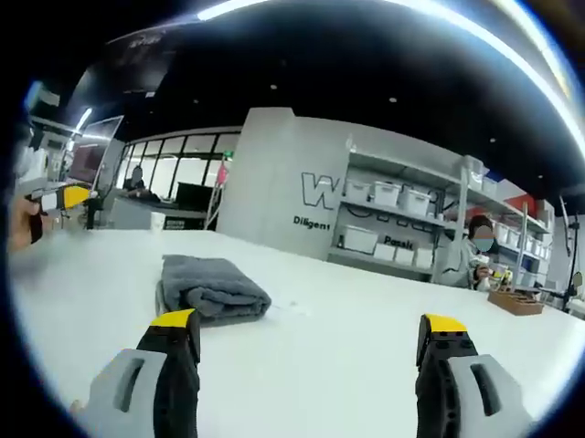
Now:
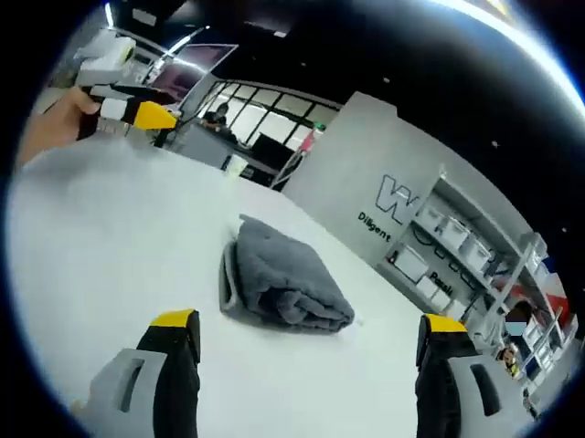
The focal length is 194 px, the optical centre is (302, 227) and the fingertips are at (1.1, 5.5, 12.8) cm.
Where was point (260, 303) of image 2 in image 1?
[181, 307]
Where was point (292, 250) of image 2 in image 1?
[203, 265]
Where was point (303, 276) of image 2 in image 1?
[208, 278]
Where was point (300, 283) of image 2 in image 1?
[202, 282]
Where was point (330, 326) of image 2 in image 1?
[252, 311]
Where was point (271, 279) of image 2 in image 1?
[179, 286]
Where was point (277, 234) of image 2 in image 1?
[192, 259]
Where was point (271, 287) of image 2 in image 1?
[180, 292]
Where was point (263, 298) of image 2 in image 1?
[181, 303]
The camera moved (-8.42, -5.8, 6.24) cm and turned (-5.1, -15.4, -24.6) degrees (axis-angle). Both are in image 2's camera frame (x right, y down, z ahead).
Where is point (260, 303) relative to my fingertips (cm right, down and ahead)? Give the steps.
Match in image 1: (181, 307)
Lens distortion: significant, but it mostly cancels in the depth
With the camera's turn undone = (181, 307) rotated by (5.1, 15.4, 24.6) degrees = (230, 241)
Disparity in y = 241 - 303 = -62 px
Pixels from centre = 241 - 227 = 14 px
Depth = (focal length × move down - pixels from centre × move ahead) / disparity = (194 × (-5.8) - 14 × 6.24) / (-62) = (-1125.2 - 87.36) / (-62) = -1212.56 / (-62) = 19.6 cm
Right of the camera ≈ -4.5 cm
Down from the camera ≈ 8.3 cm
From the fingertips = (right, down, depth) - fingertips = (-4.5, 8.3, 19.6) - (1.1, 5.5, 12.8) = (-5.6, 2.8, 6.8) cm
Would the fingertips close on that exact spot? no
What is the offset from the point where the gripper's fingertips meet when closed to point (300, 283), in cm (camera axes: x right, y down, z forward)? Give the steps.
Match in image 1: (202, 282)
Lens distortion: significant, but it mostly cancels in the depth
With the camera's turn undone = (202, 282) rotated by (5.1, 15.4, 24.6) degrees = (252, 229)
Disparity in y = 229 - 283 = -54 px
Pixels from centre = 229 - 227 = 2 px
Depth = (focal length × move down - pixels from centre × move ahead) / disparity = (194 × (-5.8) - 2 × 6.24) / (-54) = (-1125.2 - 12.48) / (-54) = -1137.68 / (-54) = 21.1 cm
Right of the camera = (x - centre x) × depth / focal length = (300 - 302) × 21.1 / 194 = -0.2 cm
Down from the camera = (y - centre y) × depth / focal length = (283 - 227) × 21.1 / 194 = 6.1 cm
From the fingertips = (right, down, depth) - fingertips = (-0.2, 6.1, 21.1) - (1.1, 5.5, 12.8) = (-1.3, 0.6, 8.3) cm
Would the fingertips close on that exact spot? no
